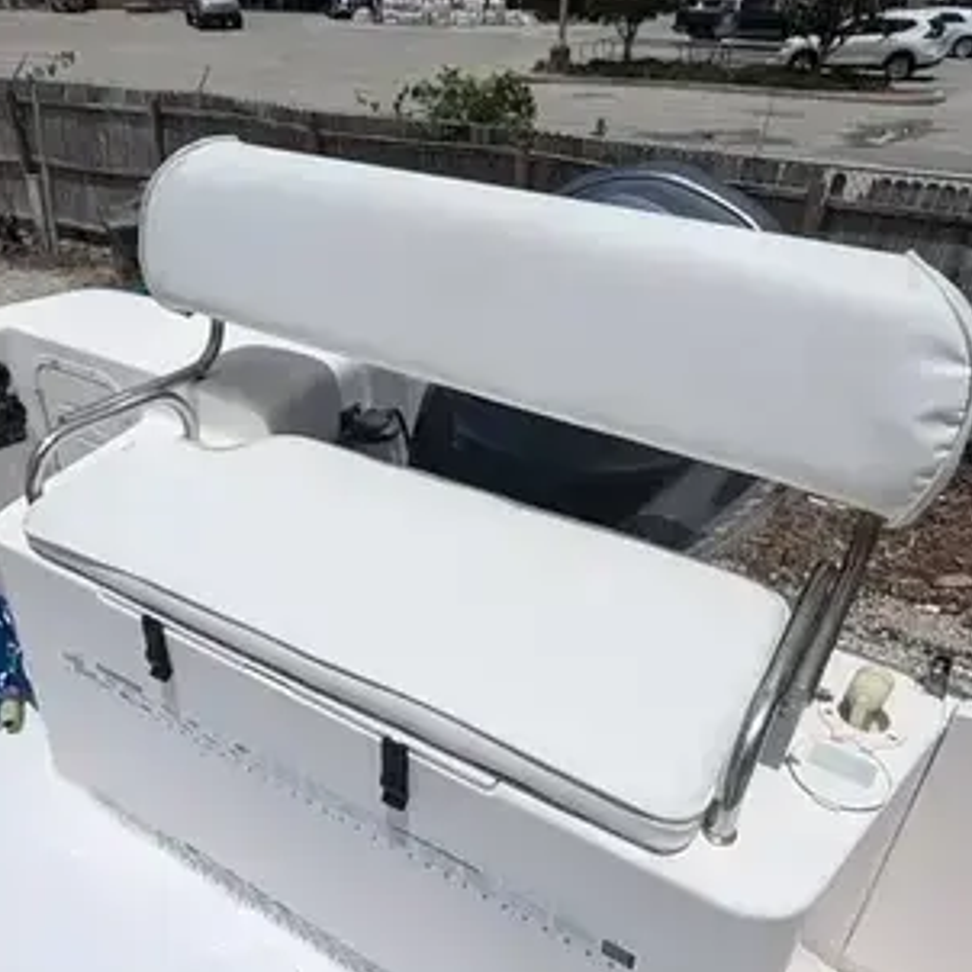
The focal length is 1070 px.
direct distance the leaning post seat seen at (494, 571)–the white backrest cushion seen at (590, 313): 289 millimeters
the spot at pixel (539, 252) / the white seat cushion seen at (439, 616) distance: 389 millimeters
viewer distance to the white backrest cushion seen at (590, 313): 1093 millimeters
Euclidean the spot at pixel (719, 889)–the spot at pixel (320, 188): 854 millimeters
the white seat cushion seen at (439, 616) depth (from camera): 1103 millimeters
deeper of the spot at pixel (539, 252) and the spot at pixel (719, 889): the spot at pixel (539, 252)
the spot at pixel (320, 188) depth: 1223 millimeters
